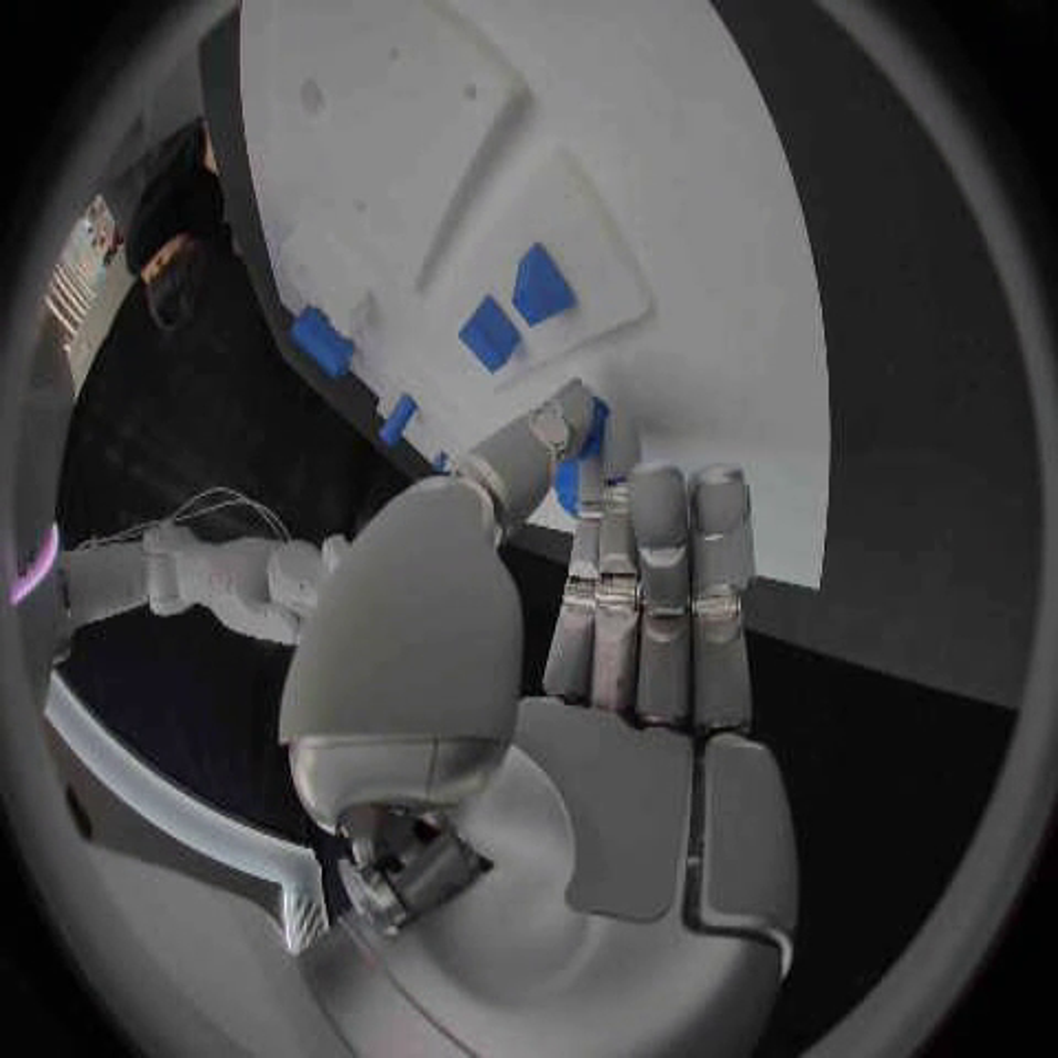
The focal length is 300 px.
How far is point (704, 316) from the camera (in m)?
0.08
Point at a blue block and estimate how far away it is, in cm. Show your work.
Location: (541, 292)
Endpoints: (520, 261), (554, 315)
Apparent size = √((554 - 520)² + (315 - 261)²) = 64 px
Physical size ≈ 1.9 cm
Depth = focal length · physical size / apparent size = 300 · 1.9 / 64 = 8.9 cm
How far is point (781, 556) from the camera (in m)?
0.14
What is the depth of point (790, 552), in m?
0.14
